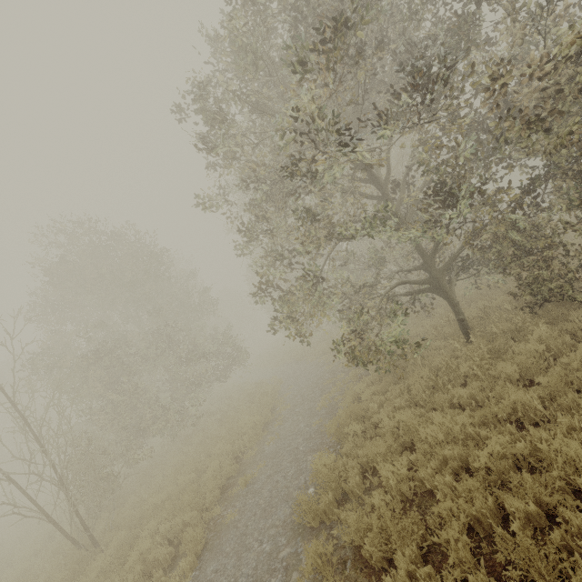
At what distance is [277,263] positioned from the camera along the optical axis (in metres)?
22.9

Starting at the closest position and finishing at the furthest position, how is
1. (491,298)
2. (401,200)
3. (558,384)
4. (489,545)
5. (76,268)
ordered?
1. (489,545)
2. (558,384)
3. (401,200)
4. (491,298)
5. (76,268)

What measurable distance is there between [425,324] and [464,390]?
5.93m

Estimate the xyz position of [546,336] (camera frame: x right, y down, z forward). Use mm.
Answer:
(5794, 1043, 6609)

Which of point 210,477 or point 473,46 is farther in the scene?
point 210,477

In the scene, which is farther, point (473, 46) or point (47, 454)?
point (47, 454)

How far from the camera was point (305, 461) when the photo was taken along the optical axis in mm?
8023

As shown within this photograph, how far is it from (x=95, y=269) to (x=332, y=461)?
1698 centimetres

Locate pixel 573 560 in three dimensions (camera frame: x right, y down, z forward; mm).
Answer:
(3038, 2901, 3131)

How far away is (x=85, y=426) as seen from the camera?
1909 cm

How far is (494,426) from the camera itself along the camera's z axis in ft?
18.1

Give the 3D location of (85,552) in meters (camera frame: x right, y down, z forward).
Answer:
(-6.23, 7.90, 8.80)

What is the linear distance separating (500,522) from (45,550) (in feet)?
53.2

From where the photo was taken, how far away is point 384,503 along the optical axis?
5008mm

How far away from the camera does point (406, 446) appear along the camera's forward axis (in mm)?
6359

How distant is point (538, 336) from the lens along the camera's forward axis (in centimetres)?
653

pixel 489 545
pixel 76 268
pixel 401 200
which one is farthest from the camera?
pixel 76 268

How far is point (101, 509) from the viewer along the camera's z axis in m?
11.7

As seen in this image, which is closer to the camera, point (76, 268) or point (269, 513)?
point (269, 513)

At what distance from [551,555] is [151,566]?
26.9ft

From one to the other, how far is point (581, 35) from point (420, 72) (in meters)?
1.68

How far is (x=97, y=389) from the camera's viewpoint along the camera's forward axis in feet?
44.2
